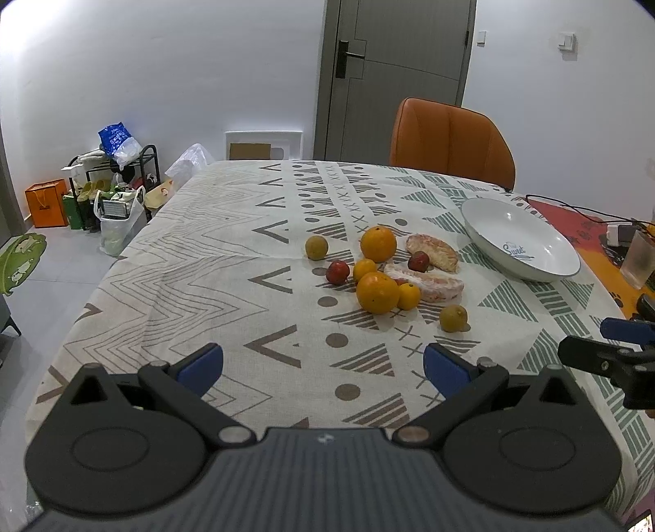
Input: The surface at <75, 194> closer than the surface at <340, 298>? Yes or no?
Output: no
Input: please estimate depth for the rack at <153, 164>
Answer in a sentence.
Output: The camera is 161 centimetres from the rack at <153, 164>.
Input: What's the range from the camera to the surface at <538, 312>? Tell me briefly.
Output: 29 centimetres or so.
